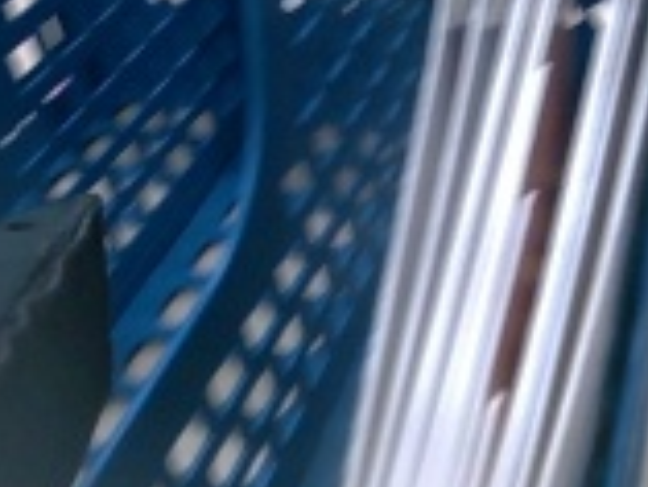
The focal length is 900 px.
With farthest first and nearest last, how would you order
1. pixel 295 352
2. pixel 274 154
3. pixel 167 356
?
pixel 295 352 > pixel 274 154 > pixel 167 356

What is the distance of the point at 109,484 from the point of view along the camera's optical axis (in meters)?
0.158

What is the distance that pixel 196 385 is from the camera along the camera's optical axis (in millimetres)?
182

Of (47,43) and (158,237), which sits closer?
(47,43)

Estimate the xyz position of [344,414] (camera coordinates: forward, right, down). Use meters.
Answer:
(0.262, 0.006, 0.049)

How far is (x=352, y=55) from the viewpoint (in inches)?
9.11

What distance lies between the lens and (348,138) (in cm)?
23.8

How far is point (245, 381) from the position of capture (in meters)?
0.207

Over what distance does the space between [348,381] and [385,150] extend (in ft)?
0.230

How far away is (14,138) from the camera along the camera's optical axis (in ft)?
0.801

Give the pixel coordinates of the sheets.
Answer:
(501,323)

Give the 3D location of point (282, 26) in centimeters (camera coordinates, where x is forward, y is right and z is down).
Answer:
(19.2, -0.9, -4.7)

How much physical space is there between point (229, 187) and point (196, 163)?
17 mm

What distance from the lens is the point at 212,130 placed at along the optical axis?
1.121ft

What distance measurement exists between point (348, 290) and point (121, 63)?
0.102 m

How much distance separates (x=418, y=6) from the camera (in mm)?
279

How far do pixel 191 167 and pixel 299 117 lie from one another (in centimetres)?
13.2
